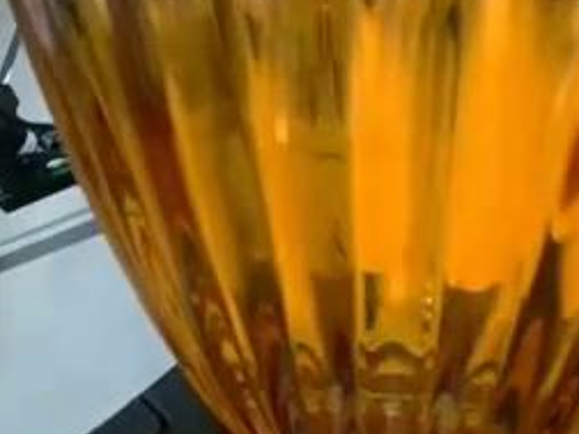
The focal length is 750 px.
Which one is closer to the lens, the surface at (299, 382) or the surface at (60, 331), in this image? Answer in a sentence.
It looks like the surface at (299, 382) is nearer.
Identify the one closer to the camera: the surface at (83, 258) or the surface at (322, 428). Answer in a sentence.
The surface at (322, 428) is closer.
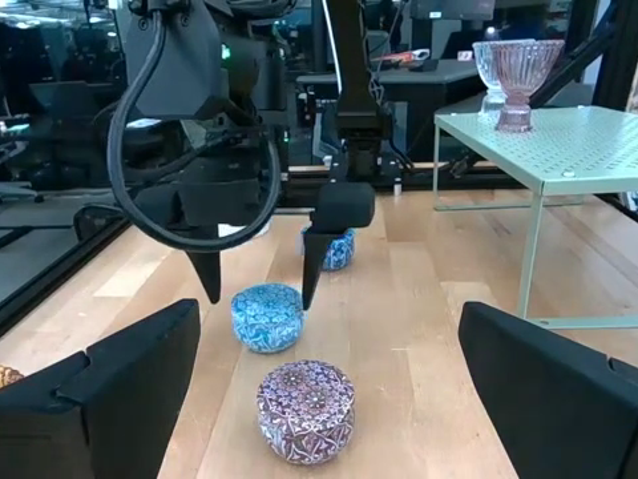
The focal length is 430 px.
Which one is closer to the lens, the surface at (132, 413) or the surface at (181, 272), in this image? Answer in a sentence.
It looks like the surface at (132, 413) is nearer.
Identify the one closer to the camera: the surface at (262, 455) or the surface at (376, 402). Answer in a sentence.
The surface at (262, 455) is closer.
